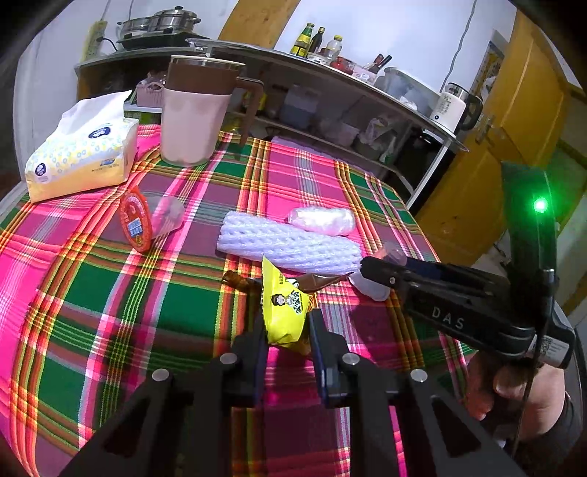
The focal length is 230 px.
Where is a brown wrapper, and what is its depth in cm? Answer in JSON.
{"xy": [316, 281], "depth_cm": 16.0}
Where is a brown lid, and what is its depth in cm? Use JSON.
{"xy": [200, 77], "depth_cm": 16.3}
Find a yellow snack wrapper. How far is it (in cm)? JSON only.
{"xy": [284, 308], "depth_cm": 11.6}
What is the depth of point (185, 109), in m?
0.184
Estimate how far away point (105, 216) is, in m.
0.149
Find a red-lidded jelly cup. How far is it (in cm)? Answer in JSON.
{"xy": [138, 224], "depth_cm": 13.0}
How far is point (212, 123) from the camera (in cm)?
21.6
